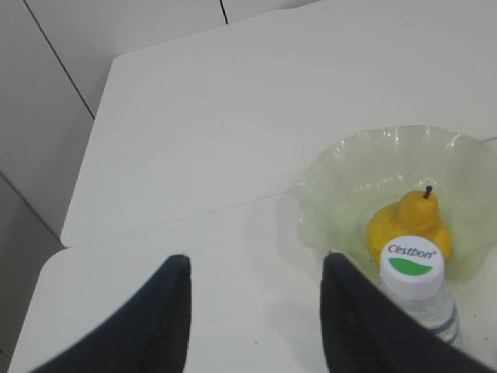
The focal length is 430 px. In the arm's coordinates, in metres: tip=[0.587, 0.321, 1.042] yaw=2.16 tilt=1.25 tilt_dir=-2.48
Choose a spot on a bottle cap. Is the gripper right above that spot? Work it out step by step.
Bottle cap: pixel (413, 262)
Where the gripper would land: below the picture
Gap right in the picture ≈ 0.067 m
Gap up in the picture ≈ 0.072 m
Picture right, in the arm's axes = (cos(yaw), sin(yaw)) = (cos(2.16), sin(2.16)) = (-0.556, 0.831)
Picture up, in the arm's axes = (-sin(yaw), cos(yaw)) = (-0.831, -0.556)
Move = gap right × picture right + gap up × picture up = 0.067 × (-0.556, 0.831) + 0.072 × (-0.831, -0.556) = (-0.097, 0.016) m
Goal = tip + move = (0.587, 0.321) + (-0.097, 0.016) = (0.490, 0.337) m
Distance to move = √((-0.097)² + 0.016²) = 0.098 m
Lined up (within 0.02 m)? 0.098 ≥ 0.02, so no
